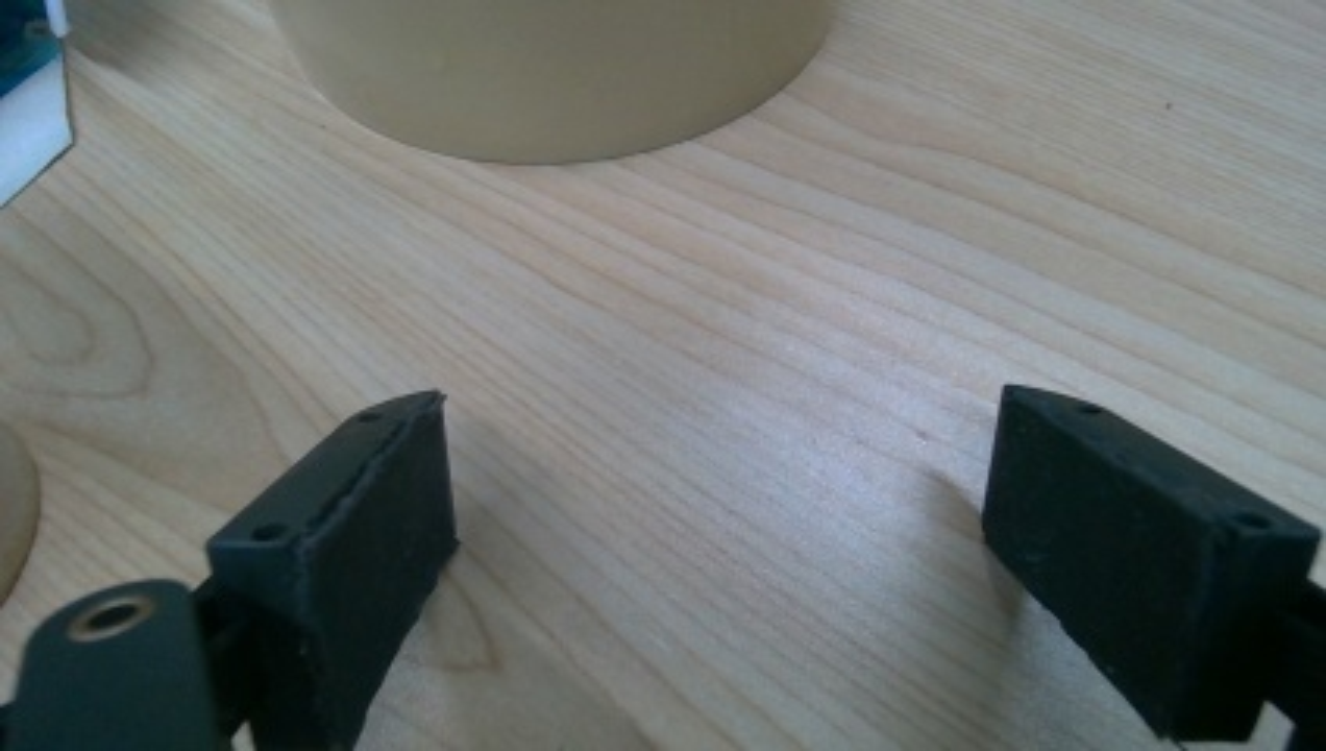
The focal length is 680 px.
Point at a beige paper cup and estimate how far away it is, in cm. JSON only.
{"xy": [486, 79], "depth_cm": 11.8}
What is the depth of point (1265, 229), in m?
0.13
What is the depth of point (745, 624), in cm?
9.4
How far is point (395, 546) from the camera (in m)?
0.07
